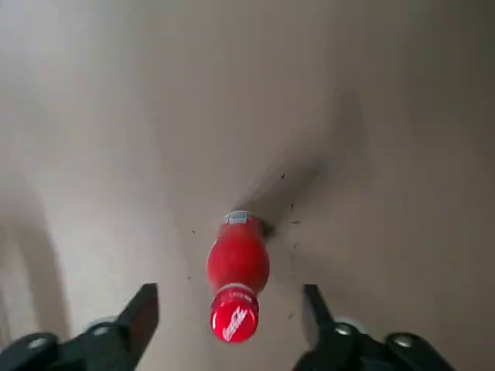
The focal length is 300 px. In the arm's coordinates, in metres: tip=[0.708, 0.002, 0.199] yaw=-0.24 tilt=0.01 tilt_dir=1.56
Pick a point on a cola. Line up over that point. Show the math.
Cola: pixel (237, 275)
Where the gripper would land: (237, 248)
Error right in the picture ≈ 0.000 m
Error up in the picture ≈ -0.010 m
Picture right, in the arm's axes = (cos(yaw), sin(yaw)) = (cos(-0.24), sin(-0.24)) = (0.971, -0.238)
Picture up, in the arm's axes = (-sin(yaw), cos(yaw)) = (0.238, 0.971)
Move = error right · picture right + error up · picture up = 0.000 · (0.971, -0.238) + (-0.010) · (0.238, 0.971) = (-0.002, -0.010) m
New position = tip + move = (0.708, 0.002) + (-0.002, -0.010) = (0.706, -0.008) m
Distance to move = √((-0.002)² + (-0.010)²) = 0.010 m
Lined up already (within 0.02 m)? 0.010 < 0.02, so yes
